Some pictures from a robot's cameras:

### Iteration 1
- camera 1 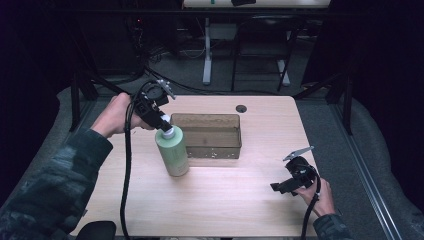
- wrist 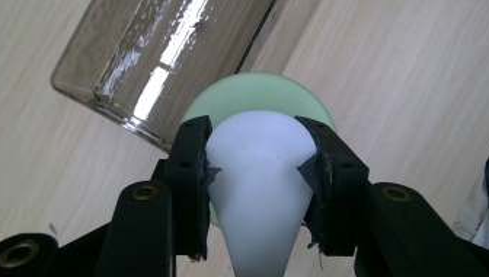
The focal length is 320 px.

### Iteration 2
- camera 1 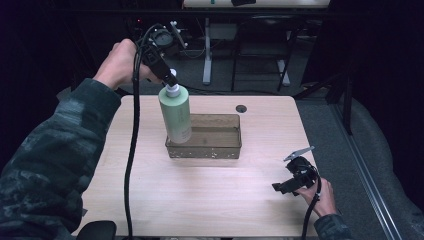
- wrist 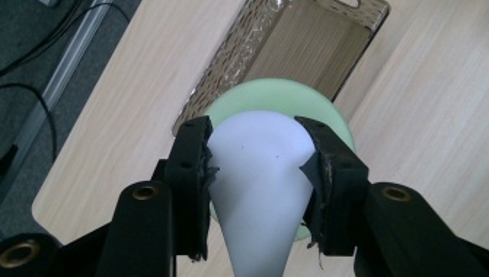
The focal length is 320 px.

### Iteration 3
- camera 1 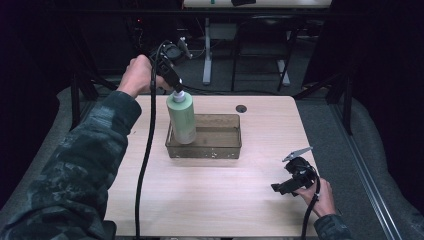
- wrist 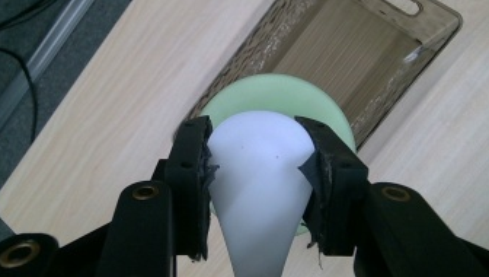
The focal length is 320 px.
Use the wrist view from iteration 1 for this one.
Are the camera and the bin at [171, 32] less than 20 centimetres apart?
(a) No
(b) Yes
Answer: a
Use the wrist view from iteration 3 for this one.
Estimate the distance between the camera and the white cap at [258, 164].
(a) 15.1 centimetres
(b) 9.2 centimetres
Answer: b
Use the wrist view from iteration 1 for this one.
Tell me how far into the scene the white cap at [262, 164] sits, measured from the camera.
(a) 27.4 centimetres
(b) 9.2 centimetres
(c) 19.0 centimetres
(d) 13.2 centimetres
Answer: b
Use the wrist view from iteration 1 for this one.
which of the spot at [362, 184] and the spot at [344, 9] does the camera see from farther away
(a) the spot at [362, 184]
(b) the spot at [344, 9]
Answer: b
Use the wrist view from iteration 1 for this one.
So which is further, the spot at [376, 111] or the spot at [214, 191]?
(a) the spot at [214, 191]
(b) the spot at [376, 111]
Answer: b
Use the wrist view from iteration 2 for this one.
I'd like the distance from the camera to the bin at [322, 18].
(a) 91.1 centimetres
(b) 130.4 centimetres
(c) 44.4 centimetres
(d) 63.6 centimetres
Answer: c
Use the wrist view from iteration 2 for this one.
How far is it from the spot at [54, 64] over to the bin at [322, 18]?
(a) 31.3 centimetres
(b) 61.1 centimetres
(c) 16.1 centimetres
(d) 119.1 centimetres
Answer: d
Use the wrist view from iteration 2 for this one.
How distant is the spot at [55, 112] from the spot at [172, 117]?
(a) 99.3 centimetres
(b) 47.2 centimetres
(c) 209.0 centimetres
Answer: a
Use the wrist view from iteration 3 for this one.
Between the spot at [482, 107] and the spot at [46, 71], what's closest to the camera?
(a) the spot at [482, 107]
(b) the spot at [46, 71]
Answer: a
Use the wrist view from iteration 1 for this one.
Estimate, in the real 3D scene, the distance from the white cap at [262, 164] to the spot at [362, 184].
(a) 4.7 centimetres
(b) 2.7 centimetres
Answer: b
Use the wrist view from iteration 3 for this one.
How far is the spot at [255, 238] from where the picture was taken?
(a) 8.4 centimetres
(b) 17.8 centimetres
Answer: a
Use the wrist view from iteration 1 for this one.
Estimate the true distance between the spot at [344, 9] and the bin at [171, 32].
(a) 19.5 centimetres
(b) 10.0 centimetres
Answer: a
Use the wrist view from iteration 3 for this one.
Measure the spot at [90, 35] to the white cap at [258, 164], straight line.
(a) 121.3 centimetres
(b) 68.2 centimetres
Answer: a
